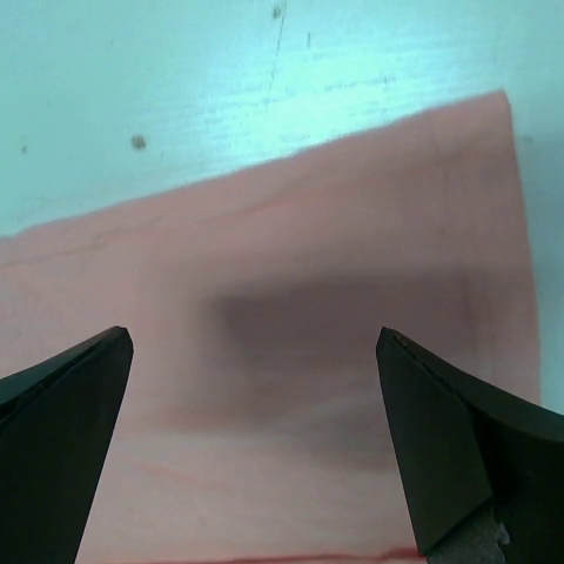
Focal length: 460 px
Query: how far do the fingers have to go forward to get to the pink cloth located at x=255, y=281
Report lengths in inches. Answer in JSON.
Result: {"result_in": 1.7}
